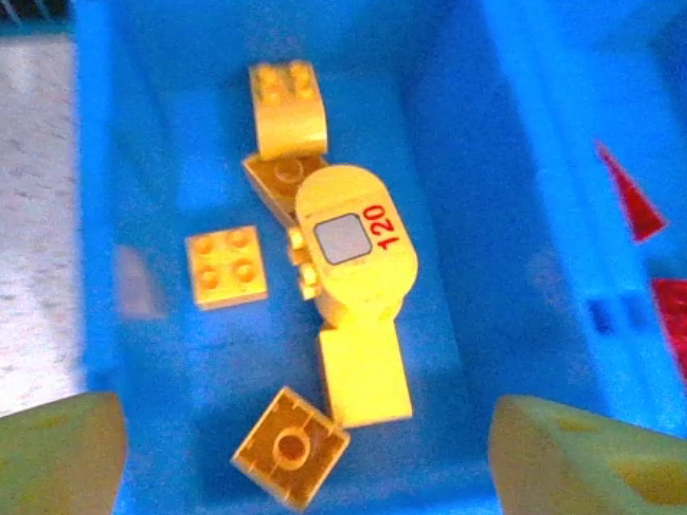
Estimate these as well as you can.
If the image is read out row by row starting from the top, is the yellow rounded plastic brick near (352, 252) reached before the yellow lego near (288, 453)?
Yes
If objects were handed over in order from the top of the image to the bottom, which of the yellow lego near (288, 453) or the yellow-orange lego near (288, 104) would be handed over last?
The yellow lego
